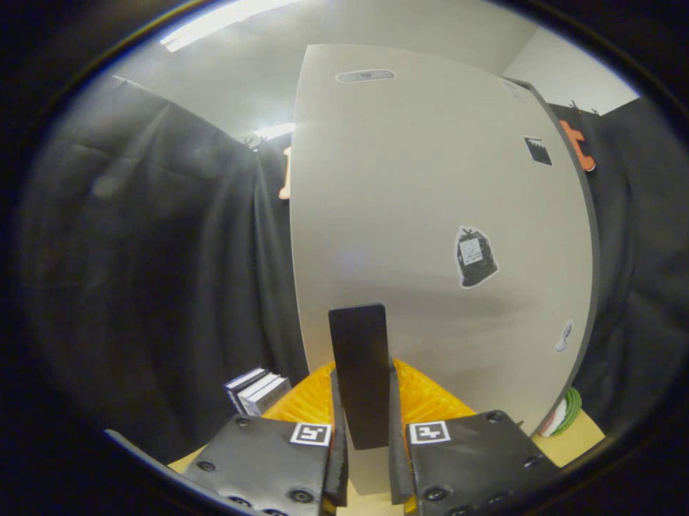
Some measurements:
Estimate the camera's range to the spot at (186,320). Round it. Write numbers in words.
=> twenty-three inches
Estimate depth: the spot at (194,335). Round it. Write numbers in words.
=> twenty-three inches
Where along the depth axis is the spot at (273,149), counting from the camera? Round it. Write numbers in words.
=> thirty-nine inches
